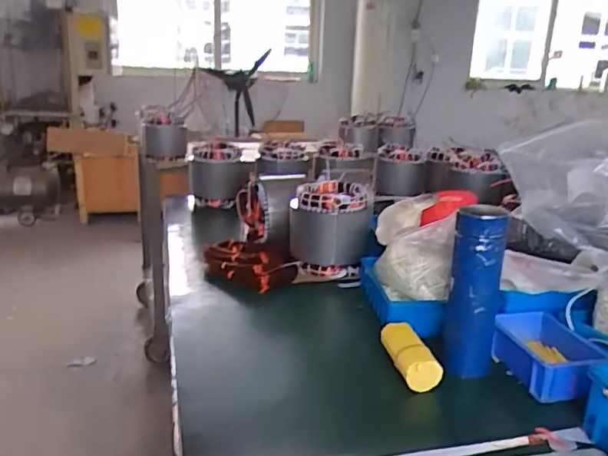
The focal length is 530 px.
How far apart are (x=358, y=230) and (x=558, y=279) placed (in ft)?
1.261

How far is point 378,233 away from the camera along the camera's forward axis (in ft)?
3.180

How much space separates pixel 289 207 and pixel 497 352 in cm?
46.6

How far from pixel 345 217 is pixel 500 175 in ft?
2.534

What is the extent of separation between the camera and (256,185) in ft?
3.726

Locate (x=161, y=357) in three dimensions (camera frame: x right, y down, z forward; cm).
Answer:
(-54.2, 49.3, 200.1)

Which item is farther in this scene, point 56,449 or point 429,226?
point 56,449

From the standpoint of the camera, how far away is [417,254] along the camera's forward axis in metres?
0.856

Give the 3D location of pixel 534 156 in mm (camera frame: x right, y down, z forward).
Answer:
(379, -118, 864)

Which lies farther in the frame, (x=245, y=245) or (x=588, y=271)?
(x=245, y=245)

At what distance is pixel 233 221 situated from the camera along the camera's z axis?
1484 millimetres

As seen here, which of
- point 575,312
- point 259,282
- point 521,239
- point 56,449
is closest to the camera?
point 575,312

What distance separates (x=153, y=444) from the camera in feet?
6.053

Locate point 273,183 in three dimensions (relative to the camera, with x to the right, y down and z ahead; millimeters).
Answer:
(-67, -98, 1166)

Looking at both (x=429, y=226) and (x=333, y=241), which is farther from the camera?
(x=333, y=241)

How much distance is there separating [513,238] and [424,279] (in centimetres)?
17.2

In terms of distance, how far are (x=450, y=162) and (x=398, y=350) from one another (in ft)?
3.541

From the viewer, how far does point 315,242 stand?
1.034 metres

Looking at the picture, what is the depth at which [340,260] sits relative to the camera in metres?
1.059

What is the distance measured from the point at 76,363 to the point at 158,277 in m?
0.457

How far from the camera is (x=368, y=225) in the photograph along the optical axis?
102.5 centimetres

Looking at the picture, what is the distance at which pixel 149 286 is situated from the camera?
2513mm

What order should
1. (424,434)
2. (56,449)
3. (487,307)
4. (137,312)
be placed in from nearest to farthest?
(424,434) < (487,307) < (56,449) < (137,312)
